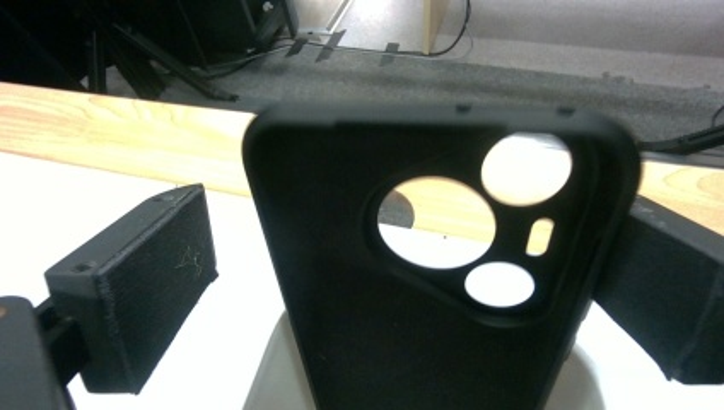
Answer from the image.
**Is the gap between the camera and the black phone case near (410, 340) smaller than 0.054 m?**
No

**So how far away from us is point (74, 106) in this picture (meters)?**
0.391 m

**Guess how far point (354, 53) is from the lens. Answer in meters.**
1.454 m

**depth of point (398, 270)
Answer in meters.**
0.095 m

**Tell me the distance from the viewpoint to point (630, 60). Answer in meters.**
1.259 m

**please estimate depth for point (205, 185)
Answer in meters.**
0.305 m

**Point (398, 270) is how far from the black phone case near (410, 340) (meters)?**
0.026 m

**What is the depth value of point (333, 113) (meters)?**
0.074 m

